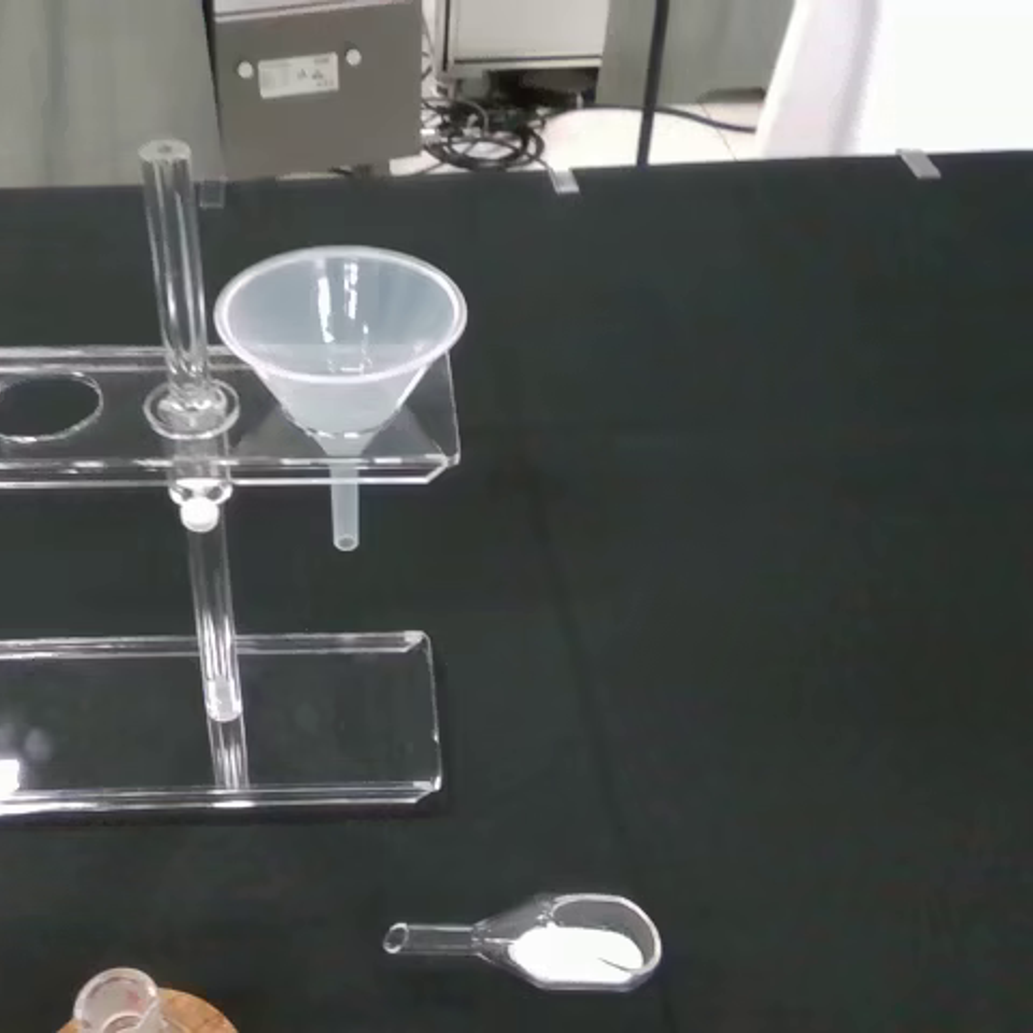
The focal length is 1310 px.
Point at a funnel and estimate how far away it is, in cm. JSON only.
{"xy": [343, 349], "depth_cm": 50.0}
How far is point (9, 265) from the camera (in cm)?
92.4
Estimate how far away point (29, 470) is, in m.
0.466
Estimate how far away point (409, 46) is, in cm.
187.6
